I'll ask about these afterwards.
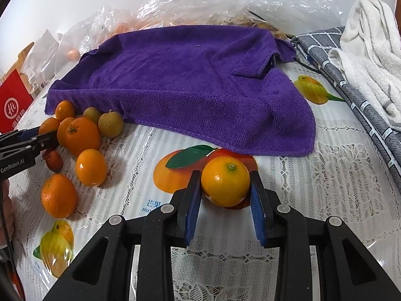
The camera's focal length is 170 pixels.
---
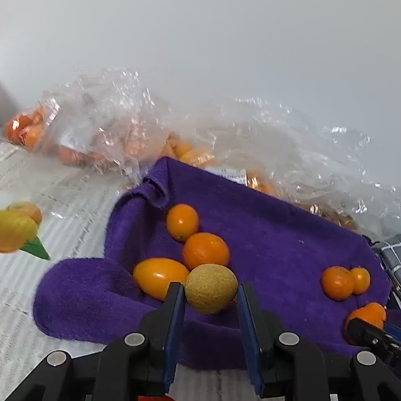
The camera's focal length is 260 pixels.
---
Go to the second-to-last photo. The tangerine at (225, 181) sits ten centimetres from the camera.
